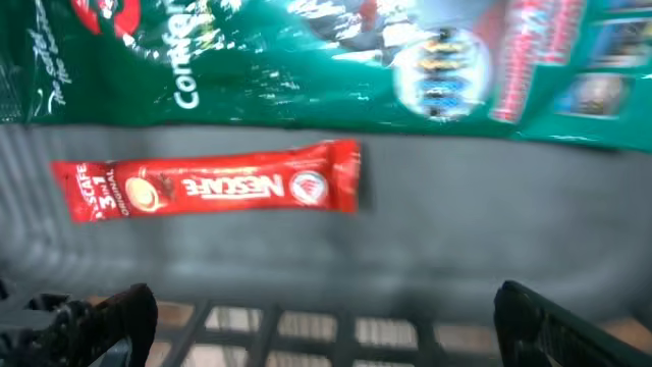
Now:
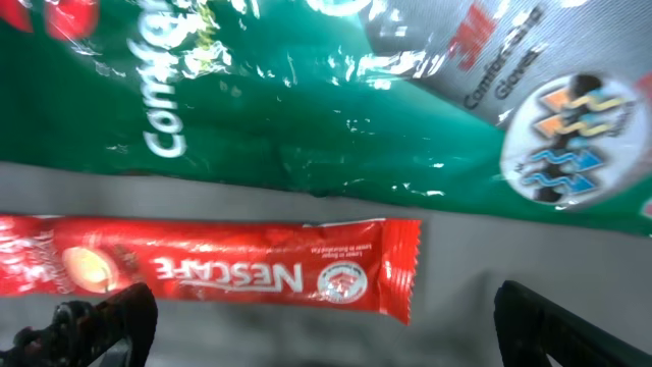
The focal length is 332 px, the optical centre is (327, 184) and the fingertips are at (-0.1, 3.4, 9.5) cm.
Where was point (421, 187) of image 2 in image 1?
[351, 114]
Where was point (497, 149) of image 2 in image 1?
[394, 82]
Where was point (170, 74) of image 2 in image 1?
[186, 52]
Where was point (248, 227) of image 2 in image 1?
[243, 154]
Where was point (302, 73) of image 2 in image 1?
[266, 44]
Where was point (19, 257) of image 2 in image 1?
[96, 190]
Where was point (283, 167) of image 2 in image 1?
[262, 108]
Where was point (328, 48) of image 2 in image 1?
[281, 27]
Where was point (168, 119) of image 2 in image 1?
[187, 82]
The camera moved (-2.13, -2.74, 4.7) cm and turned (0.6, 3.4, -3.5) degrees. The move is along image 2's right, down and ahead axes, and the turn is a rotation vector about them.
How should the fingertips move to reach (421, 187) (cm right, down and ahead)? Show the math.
Same point in image 1: (351, 114)
Lens distortion: small
Without the rotation = (351, 114) rotated by (-0.6, -3.4, 3.5) degrees = (335, 119)
Shift in x = 335 - 421 = -86 px
Pixels from centre = 335 - 327 = 8 px
Depth = (focal length * move right - pixels from centre * move ahead) / shift = (332 * (-2.13) - 8 * 4.7) / (-86) = (-707.16 - 37.6) / (-86) = -744.76 / (-86) = 8.7 cm
Right of the camera = (x - centre x) * depth / focal length = (421 - 327) * 8.7 / 332 = 2.5 cm
Down from the camera = (y - centre y) * depth / focal length = (187 - 184) * 8.7 / 332 = 0.1 cm
Offset = (right, down, depth) - fingertips = (2.5, 0.1, 8.7) - (-0.1, 3.4, 9.5) = (2.6, -3.3, -0.8) cm
Between the fingers? no
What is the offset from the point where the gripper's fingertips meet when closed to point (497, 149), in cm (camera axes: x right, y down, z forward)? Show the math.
Same point in image 1: (394, 82)
Lens distortion: small
Without the rotation = (394, 82) rotated by (-0.6, -3.4, 3.5) degrees = (379, 90)
Shift in x = 379 - 497 = -118 px
Pixels from centre = 379 - 327 = 52 px
Depth = (focal length * move right - pixels from centre * move ahead) / shift = (332 * (-2.13) - 52 * 4.7) / (-118) = (-707.16 - 244.4) / (-118) = -951.56 / (-118) = 8.1 cm
Right of the camera = (x - centre x) * depth / focal length = (497 - 327) * 8.1 / 332 = 4.1 cm
Down from the camera = (y - centre y) * depth / focal length = (149 - 184) * 8.1 / 332 = -0.9 cm
Offset = (right, down, depth) - fingertips = (4.1, -0.9, 8.1) - (-0.1, 3.4, 9.5) = (4.2, -4.3, -1.4) cm
Between the fingers? no
